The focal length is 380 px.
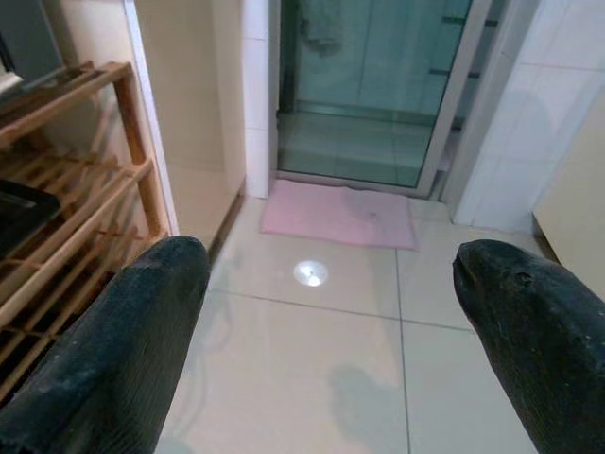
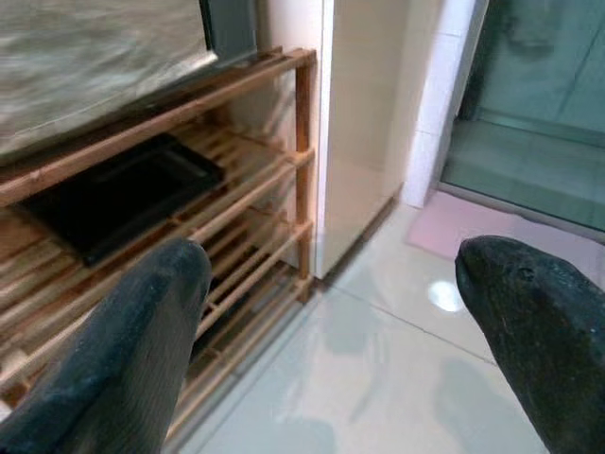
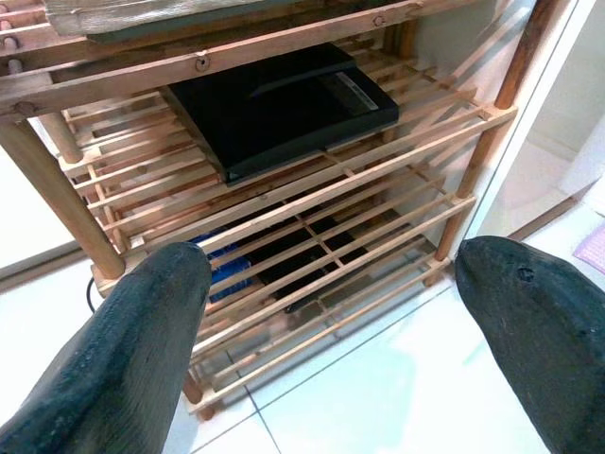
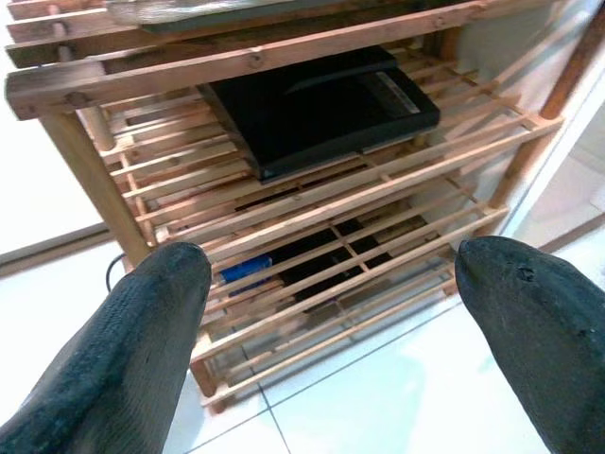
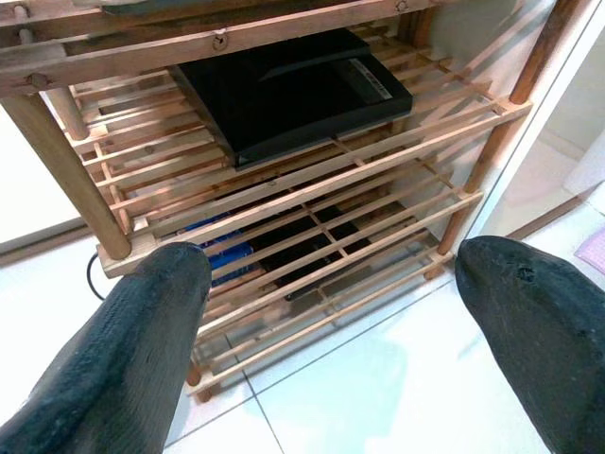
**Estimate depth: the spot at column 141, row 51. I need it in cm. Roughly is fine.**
24

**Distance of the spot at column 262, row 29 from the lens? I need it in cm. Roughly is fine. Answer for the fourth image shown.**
27

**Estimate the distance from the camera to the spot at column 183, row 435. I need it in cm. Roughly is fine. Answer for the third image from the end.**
69

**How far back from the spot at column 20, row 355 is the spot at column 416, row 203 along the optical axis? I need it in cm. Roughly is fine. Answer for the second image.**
86

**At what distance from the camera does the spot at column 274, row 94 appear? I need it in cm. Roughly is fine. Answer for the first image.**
121

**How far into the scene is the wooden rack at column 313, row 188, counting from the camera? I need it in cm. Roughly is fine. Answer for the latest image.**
42

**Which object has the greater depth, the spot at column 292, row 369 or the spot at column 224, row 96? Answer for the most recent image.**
spot at column 292, row 369

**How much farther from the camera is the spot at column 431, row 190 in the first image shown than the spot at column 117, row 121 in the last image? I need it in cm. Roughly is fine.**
87

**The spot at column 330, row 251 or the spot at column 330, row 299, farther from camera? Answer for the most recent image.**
spot at column 330, row 299

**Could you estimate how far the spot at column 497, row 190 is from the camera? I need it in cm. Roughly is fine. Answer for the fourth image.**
65

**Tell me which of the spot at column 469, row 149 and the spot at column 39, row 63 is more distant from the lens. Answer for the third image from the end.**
spot at column 469, row 149

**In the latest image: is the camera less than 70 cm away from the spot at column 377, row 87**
Yes

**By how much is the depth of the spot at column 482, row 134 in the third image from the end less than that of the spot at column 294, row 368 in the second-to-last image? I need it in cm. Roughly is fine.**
16

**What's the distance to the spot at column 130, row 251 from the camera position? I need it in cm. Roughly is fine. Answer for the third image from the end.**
39

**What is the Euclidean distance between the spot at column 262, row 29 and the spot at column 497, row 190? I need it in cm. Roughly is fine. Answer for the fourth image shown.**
54

